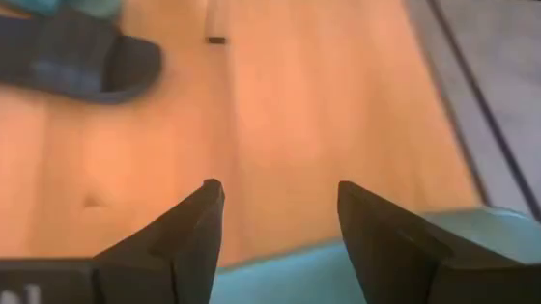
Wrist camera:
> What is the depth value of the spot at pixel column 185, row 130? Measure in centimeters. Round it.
about 38 centimeters
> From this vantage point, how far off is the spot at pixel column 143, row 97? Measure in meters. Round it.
about 0.38 meters
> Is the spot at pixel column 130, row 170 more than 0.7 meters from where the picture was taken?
no
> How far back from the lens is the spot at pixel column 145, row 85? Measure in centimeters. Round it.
about 36 centimeters
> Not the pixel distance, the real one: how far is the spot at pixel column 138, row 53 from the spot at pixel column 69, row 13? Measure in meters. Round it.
about 0.08 meters
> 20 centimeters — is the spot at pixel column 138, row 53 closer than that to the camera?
no
